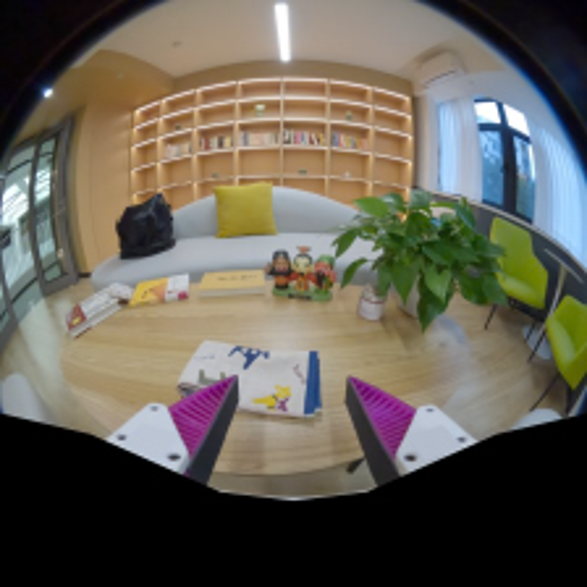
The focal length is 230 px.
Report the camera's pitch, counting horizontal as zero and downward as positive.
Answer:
29 degrees
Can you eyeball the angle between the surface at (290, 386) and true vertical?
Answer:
89 degrees
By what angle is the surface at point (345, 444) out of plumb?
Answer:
90 degrees
